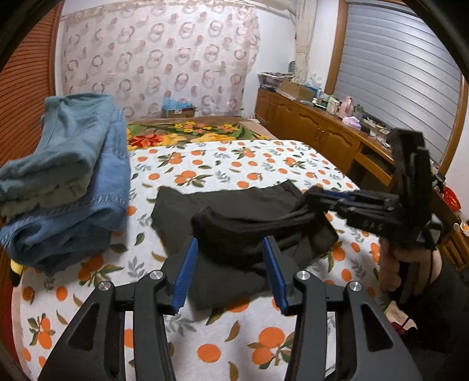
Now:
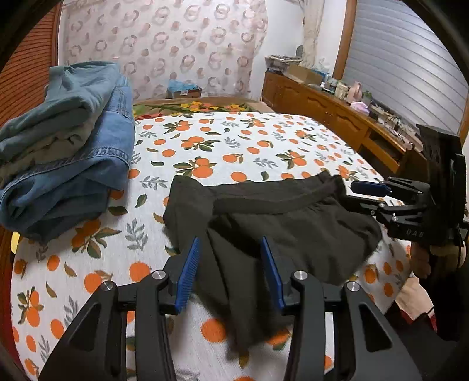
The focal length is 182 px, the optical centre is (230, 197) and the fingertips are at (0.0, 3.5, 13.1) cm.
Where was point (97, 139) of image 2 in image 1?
[96, 186]
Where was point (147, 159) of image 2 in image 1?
[143, 196]
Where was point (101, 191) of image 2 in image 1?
[104, 234]
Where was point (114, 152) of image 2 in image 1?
[113, 200]
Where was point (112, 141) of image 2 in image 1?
[110, 188]
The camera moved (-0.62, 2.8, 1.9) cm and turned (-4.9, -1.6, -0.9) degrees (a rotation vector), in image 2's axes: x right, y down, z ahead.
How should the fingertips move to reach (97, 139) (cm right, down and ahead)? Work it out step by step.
In image 1: (96, 186)
Lens distortion: too large to triangulate
Depth: about 12.9 cm
Right of the camera: about -12.3 cm
Down from the camera: about -5.4 cm
Offset = (right, down, depth) - fingertips = (-12.3, -5.4, 12.9) - (0.0, 3.5, 13.1) = (-12.3, -8.9, -0.2) cm
If I closed now, would that point be between the fingertips? no
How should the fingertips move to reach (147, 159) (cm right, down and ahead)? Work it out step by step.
In image 1: (143, 196)
Lens distortion: too large to triangulate
Depth: about 23.5 cm
Right of the camera: about -11.7 cm
Down from the camera: about -5.3 cm
Offset = (right, down, depth) - fingertips = (-11.7, -5.3, 23.5) - (0.0, 3.5, 13.1) = (-11.7, -8.8, 10.4) cm
If I closed now, would that point be between the fingertips? no
